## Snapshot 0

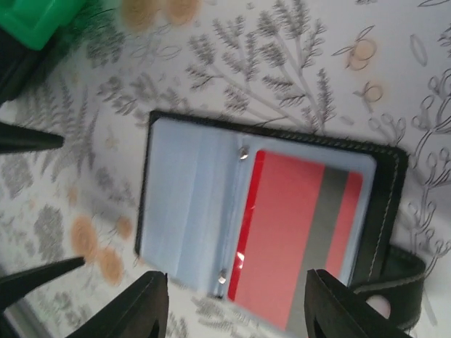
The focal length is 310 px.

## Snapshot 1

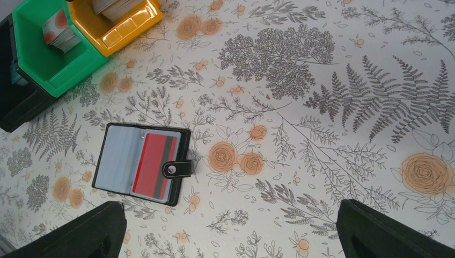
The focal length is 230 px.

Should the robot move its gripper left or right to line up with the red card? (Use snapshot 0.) right
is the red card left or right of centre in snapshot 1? left
